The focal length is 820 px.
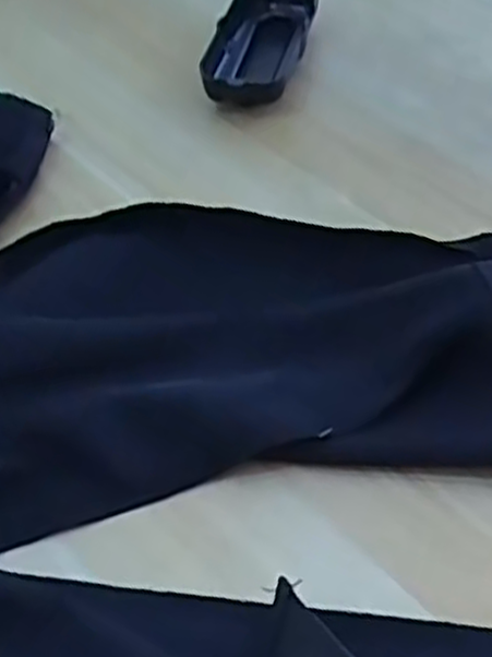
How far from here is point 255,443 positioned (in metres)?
0.35

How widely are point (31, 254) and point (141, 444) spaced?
114mm

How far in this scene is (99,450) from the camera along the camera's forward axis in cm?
34.7

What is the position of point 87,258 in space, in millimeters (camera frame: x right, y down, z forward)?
(-74, -33, 393)

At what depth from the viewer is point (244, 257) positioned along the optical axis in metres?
0.40

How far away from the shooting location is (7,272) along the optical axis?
393mm

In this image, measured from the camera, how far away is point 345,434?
34.0 centimetres

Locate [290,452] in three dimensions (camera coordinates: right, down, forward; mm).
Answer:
(19, 52, 342)

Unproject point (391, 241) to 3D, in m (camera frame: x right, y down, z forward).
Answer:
(0.069, -0.041, 0.388)

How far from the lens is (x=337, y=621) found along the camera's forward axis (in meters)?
0.31

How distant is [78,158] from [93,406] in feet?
0.60

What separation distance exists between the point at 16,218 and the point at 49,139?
5.6 centimetres

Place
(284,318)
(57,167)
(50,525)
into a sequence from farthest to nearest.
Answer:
1. (57,167)
2. (284,318)
3. (50,525)

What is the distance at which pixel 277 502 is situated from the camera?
1.097 feet

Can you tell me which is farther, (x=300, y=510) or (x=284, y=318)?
(x=284, y=318)

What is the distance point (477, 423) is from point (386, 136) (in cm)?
20.5

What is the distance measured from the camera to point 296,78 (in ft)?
1.62

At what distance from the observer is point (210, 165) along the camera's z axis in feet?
1.53

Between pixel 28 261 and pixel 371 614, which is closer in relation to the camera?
pixel 371 614

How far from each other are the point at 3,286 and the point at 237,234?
11.2cm

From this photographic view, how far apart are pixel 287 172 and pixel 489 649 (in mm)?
265

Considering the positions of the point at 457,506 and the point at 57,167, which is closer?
the point at 457,506

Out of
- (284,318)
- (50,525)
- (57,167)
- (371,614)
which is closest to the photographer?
(371,614)
